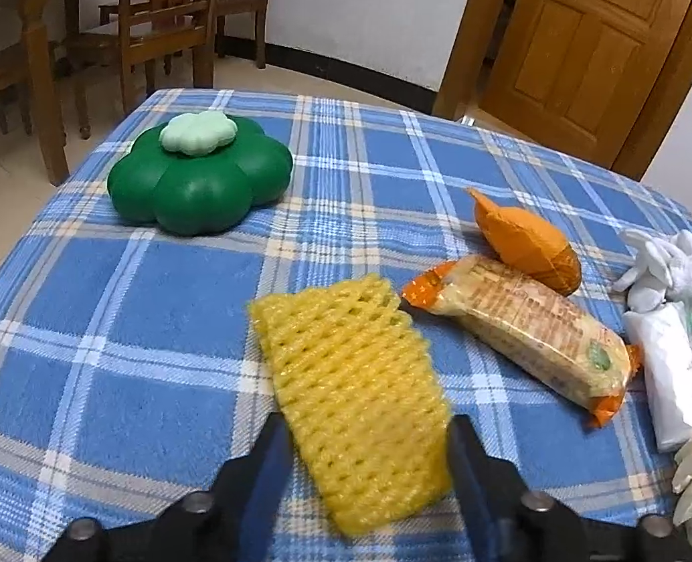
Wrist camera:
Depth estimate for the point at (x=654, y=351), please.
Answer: 0.143m
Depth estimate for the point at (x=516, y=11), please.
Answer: 1.604m
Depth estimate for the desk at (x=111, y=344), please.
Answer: 0.135m
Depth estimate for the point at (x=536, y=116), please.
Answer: 1.807m
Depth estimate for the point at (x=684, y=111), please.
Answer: 1.122m
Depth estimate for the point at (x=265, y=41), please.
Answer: 1.964m
